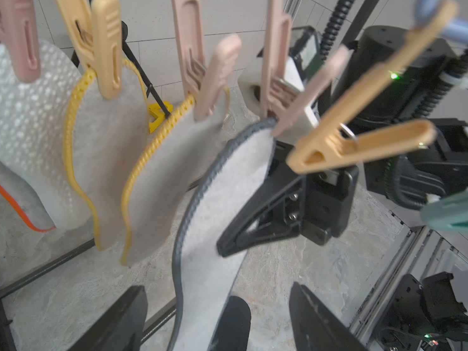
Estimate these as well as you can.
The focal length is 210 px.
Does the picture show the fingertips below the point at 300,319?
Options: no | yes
no

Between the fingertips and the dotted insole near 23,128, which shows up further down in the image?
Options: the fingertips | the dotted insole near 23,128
the fingertips

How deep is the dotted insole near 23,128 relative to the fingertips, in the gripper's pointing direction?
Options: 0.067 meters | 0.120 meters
0.067 meters

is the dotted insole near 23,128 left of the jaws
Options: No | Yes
Yes

